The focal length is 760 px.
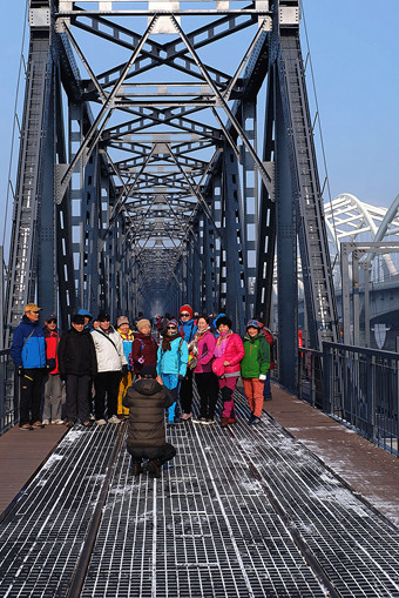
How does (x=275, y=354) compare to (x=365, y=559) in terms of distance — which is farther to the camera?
(x=275, y=354)

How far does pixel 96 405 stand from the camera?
39.0 ft

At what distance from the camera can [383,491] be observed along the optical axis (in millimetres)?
7308

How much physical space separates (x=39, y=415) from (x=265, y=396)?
4530 mm

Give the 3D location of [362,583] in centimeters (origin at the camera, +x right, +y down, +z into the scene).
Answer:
(103, 180, 490)

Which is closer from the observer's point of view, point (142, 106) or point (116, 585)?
point (116, 585)

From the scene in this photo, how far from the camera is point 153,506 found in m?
6.69

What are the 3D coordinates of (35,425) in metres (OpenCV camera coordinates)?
(-2.50, 1.93, 11.56)

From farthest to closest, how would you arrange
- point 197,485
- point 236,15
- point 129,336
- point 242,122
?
point 242,122, point 236,15, point 129,336, point 197,485

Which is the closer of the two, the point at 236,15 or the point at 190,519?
the point at 190,519

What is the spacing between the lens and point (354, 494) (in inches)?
283

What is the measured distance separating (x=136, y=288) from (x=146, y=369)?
64100 mm

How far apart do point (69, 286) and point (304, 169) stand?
7.46 meters

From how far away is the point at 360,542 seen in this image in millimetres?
5696

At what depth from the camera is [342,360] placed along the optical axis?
11.9 metres

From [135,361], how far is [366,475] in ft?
14.1

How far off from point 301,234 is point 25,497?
828cm

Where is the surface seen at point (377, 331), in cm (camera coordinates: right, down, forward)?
(1621, 298, 7015)

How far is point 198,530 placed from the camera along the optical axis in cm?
597

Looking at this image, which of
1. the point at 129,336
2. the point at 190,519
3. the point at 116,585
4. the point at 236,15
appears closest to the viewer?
the point at 116,585

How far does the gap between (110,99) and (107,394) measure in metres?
8.68

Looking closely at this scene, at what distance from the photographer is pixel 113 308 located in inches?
1628

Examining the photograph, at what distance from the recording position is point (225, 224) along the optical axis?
2618 centimetres
